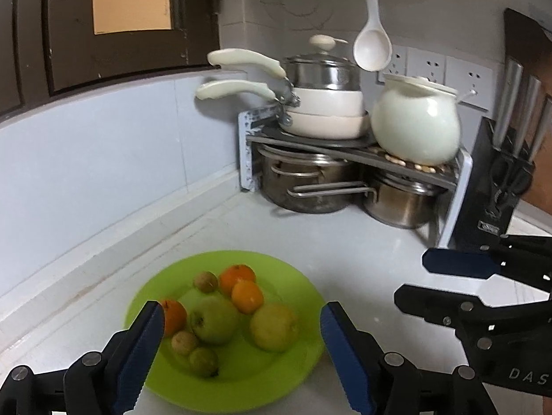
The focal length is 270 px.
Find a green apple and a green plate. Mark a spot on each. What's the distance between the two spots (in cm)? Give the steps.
Green apple: at (273, 324), depth: about 23.6 cm
Green plate: at (254, 378), depth: about 22.6 cm
Offset across the image: about 5.4 cm
Depth offset = 23.6 - 22.6 = 1.0 cm
Distance = sqrt(offset across the image^2 + depth offset^2) = sqrt(5.4^2 + 1.0^2) = 5.5 cm
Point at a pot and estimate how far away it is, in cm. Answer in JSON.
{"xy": [401, 203], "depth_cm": 40.7}
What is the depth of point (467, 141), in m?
0.40
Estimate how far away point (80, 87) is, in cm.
30.0
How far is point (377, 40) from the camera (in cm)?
33.9
